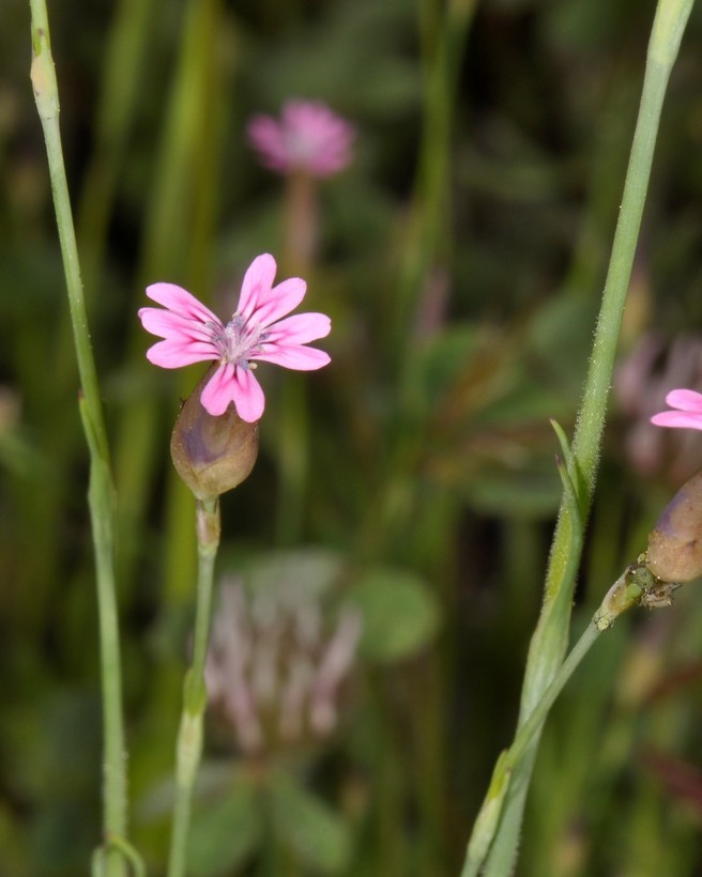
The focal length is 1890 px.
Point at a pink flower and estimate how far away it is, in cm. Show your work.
Pixel: (235, 337)
Endpoints: (148, 350), (330, 328)
Apparent size = √((330 - 148)² + (350 - 328)²) = 183 px
Actual size ≈ 1.3 cm
Depth = focal length × actual size / apparent size = 1890 × 1.3 / 183 = 13.4 cm
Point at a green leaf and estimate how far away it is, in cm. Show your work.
Pixel: (394, 613)
Endpoints: (379, 567), (407, 656)
Apparent size = √((407 - 379)² + (656 - 567)²) = 93 px
Actual size ≈ 1.0 cm
Depth = focal length × actual size / apparent size = 1890 × 1.0 / 93 = 20.3 cm
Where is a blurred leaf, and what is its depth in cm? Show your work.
Pixel: (293, 572)
Endpoints: (243, 573), (340, 570)
Apparent size = √((340 - 243)² + (573 - 570)²) = 97 px
Actual size ≈ 1.1 cm
Depth = focal length × actual size / apparent size = 1890 × 1.1 / 97 = 21.4 cm
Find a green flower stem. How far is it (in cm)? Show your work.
Pixel: (291, 384)
Endpoints: (288, 544), (301, 172)
Apparent size = √((301 - 288)² + (544 - 172)²) = 372 px
Actual size ≈ 4.5 cm
Depth = focal length × actual size / apparent size = 1890 × 4.5 / 372 = 22.9 cm
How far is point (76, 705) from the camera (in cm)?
21.4
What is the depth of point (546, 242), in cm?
29.3
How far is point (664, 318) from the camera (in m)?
0.252
